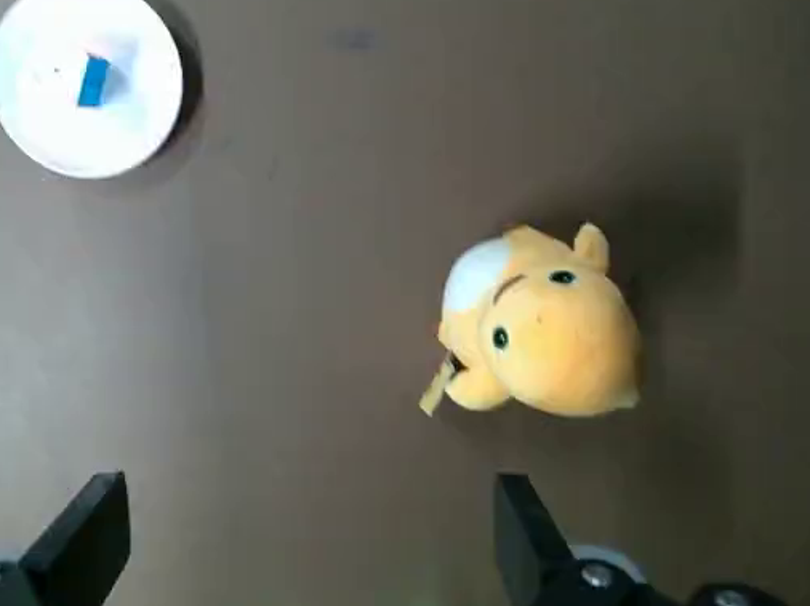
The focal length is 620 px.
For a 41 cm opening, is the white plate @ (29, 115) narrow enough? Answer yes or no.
Yes.
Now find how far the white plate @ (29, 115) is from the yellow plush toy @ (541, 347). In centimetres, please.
51.4 cm.
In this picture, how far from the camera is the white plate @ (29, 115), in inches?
23.5 in.
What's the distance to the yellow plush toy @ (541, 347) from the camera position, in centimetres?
41.8 cm.
